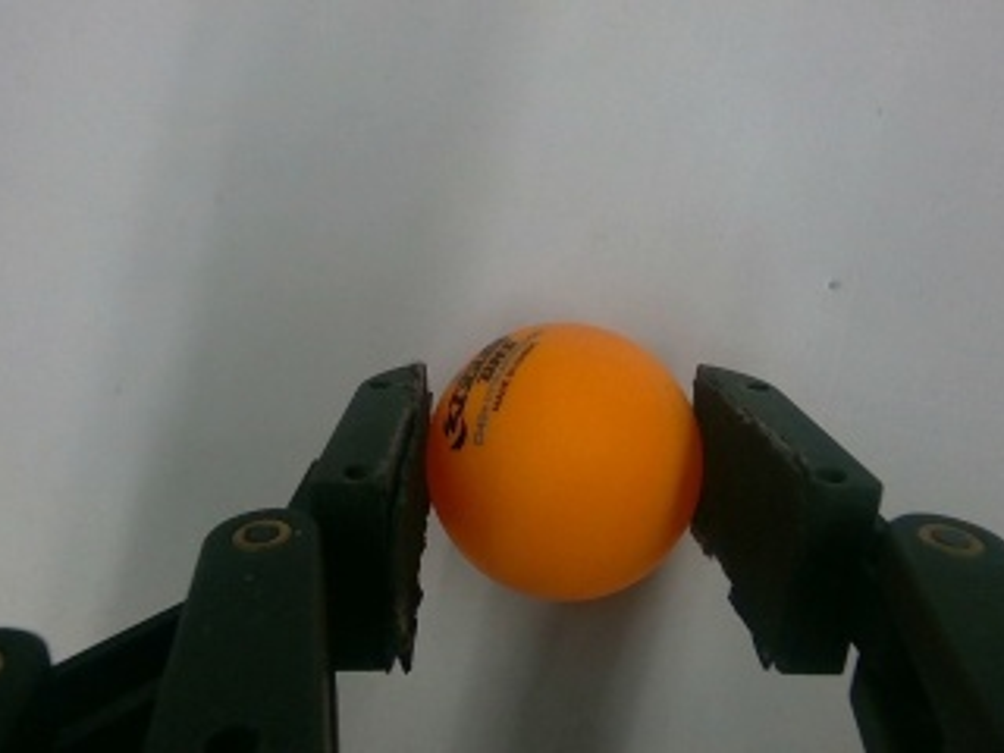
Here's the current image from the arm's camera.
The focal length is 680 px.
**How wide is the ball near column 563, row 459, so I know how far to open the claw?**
About 33 millimeters.

